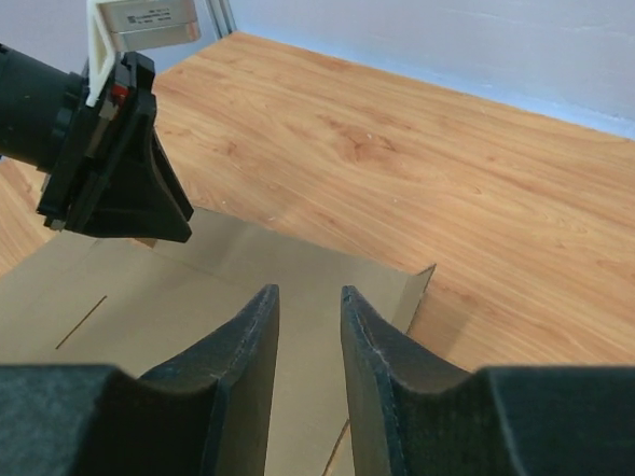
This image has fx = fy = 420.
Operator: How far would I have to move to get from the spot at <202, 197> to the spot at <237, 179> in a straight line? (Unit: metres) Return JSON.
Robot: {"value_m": 0.045}
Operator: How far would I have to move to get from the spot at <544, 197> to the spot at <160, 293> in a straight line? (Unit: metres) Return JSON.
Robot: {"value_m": 0.367}
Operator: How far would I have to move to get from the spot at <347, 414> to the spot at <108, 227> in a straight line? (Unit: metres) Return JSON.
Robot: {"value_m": 0.205}
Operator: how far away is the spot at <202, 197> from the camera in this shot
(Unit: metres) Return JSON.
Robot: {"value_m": 0.467}
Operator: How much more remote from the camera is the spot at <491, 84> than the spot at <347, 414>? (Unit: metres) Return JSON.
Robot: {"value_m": 0.226}
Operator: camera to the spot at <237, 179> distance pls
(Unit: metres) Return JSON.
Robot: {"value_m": 0.480}
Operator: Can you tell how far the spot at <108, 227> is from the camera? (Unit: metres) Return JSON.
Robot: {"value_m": 0.276}
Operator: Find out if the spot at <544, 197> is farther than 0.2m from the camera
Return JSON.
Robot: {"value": true}
